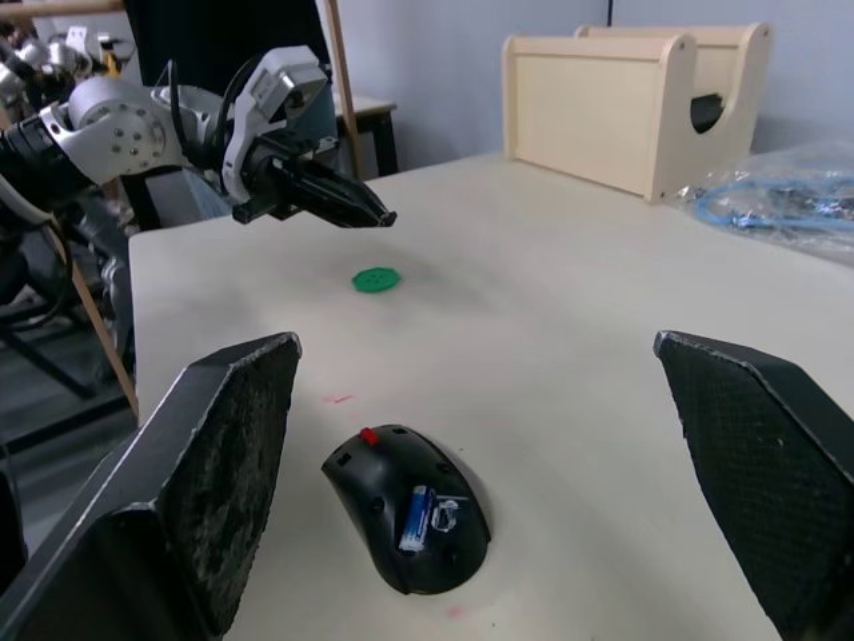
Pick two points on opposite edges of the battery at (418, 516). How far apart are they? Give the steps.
Real size ≈ 3.1 cm
Endpoints: (409, 552), (426, 486)
Apparent size = √((426 - 409)² + (552 - 486)²) = 68 px
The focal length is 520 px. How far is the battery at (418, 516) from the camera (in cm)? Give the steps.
Depth = focal length × real size / apparent size = 520 × 3.1 / 68 = 23.7 cm
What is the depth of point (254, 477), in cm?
7.8
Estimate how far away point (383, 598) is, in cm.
23.9
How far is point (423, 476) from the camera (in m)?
0.263
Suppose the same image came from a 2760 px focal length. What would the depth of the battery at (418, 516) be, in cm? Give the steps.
Depth = focal length × real size / apparent size = 2760 × 3.1 / 68 = 125.8 cm
